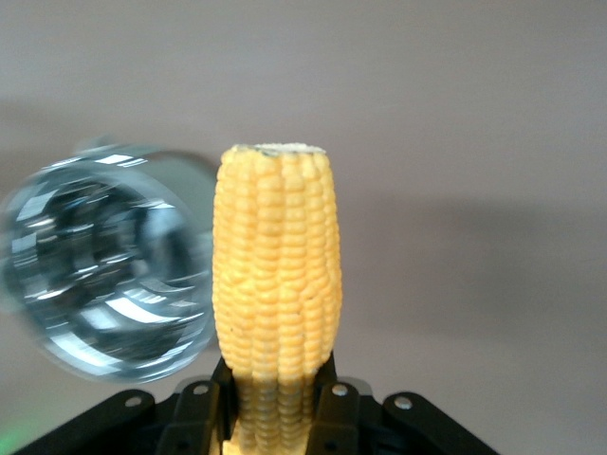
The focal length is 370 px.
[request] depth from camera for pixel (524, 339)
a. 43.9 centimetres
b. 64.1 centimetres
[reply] a. 43.9 centimetres
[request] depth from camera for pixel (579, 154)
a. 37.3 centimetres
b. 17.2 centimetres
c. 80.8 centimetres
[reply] a. 37.3 centimetres
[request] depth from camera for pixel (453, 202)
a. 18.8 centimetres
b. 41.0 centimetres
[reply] b. 41.0 centimetres
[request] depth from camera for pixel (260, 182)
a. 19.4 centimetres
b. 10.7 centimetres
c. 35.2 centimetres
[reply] b. 10.7 centimetres
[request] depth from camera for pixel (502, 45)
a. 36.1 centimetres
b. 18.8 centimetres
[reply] a. 36.1 centimetres
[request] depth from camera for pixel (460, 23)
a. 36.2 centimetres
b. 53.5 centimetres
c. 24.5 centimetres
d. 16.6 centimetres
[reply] a. 36.2 centimetres
